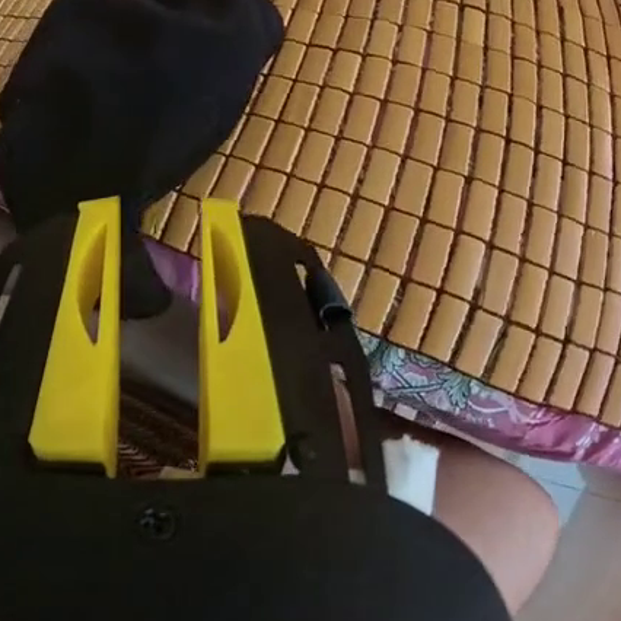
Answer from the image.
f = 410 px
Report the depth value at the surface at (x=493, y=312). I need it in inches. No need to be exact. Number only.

9

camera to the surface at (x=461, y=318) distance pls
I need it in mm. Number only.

234

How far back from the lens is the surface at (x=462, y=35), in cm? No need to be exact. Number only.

25

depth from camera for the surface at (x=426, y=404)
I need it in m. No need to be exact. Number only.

0.26

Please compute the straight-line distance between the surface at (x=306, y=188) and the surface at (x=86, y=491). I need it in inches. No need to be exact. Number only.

9

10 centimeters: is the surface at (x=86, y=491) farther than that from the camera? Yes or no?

No.

